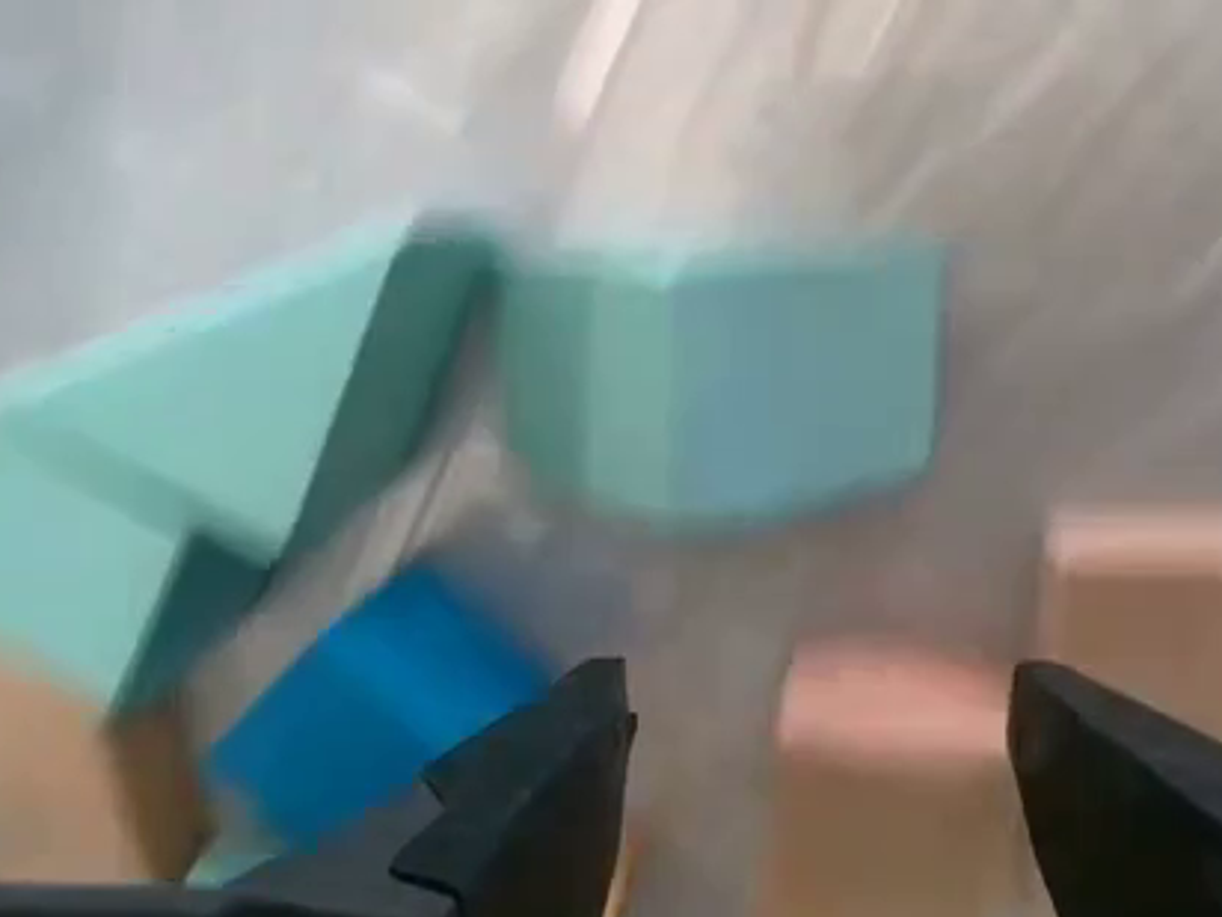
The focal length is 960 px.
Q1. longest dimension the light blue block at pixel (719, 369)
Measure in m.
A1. 0.057 m.

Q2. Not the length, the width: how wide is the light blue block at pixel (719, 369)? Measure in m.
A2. 0.031 m.

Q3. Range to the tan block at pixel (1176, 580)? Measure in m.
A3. 0.115 m.

